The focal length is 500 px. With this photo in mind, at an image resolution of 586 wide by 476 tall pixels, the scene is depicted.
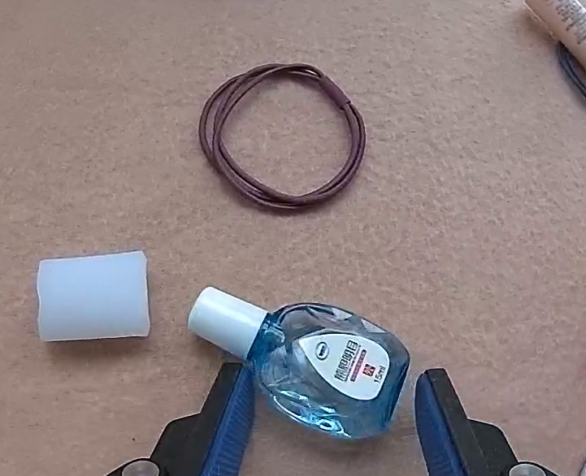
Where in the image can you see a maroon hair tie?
[284,136]

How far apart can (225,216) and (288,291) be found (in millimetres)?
28

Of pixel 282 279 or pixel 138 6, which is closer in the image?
pixel 282 279

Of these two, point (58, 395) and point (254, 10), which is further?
point (254, 10)

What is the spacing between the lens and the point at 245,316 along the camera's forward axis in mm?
120

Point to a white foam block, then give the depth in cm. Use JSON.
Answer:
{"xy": [93, 294], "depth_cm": 11.6}

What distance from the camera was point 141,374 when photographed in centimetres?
12.3

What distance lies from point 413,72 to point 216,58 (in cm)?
7.1

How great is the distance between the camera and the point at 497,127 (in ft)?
0.56

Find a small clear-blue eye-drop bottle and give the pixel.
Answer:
(324, 379)

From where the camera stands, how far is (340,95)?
0.519 ft

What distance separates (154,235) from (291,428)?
0.210 feet

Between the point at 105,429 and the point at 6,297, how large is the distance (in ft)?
0.15

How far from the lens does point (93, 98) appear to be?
0.485 feet

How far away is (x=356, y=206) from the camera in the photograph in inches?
5.86

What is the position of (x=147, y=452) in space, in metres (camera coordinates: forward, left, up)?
(0.116, 0.038, -0.054)

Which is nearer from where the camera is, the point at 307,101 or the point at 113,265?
the point at 113,265

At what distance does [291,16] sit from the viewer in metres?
0.17

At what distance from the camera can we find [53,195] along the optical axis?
13.5 centimetres

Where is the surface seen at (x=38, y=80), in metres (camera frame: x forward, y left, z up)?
(0.147, 0.086, 0.053)
